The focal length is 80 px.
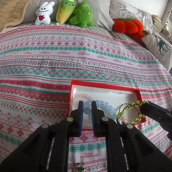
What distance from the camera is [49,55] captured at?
232 mm

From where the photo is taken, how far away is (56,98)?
0.607 ft

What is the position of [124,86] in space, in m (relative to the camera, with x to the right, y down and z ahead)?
(0.126, 0.001, 0.245)

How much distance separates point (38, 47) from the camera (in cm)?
24.2

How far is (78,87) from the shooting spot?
0.166 metres

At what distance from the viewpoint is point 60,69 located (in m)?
0.210

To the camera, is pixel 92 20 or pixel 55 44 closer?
pixel 55 44

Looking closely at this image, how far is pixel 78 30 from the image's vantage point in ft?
1.029

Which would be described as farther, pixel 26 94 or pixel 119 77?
pixel 119 77

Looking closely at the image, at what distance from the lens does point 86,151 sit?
13.4cm

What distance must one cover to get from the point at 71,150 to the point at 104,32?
0.634m

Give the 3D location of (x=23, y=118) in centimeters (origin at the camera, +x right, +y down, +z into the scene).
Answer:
(-13.3, 7.1, 12.7)

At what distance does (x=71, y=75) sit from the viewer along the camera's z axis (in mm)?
212

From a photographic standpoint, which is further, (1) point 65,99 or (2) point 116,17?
(2) point 116,17

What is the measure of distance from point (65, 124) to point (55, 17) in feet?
1.876

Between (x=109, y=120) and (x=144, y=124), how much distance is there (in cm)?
21.5

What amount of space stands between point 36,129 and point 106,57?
32.1 centimetres
